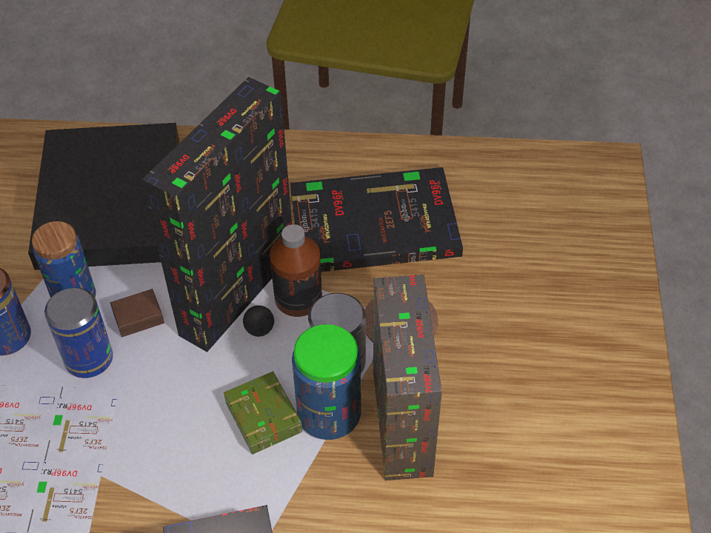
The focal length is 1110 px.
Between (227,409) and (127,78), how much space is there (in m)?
1.90

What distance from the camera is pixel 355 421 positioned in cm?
141.2

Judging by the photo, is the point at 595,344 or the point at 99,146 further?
the point at 99,146

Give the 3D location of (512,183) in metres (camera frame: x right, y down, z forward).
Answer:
(0.241, -0.127, 1.692)

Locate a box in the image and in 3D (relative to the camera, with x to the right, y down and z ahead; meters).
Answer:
[405,377], at (0.056, 0.124, 1.237)

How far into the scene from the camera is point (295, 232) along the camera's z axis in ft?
4.76

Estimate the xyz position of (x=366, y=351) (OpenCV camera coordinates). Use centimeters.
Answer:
(1.5, 11.5, 150.4)

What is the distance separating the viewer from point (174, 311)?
147.2cm

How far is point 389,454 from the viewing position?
133.0cm

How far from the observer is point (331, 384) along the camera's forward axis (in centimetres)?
131.5

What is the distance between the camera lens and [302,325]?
1.53 meters

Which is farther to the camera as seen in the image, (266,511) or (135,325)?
(135,325)

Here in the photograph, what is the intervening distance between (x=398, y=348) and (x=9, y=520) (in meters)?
0.53

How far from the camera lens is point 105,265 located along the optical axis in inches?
62.89

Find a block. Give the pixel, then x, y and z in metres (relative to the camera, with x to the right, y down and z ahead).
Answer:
(137, 312), at (-0.299, 0.063, 1.516)

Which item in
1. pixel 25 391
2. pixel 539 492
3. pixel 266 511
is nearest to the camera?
pixel 266 511

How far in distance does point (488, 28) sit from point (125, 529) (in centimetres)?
226.9

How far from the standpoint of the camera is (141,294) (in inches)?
60.47

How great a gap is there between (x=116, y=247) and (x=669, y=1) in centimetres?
230.8
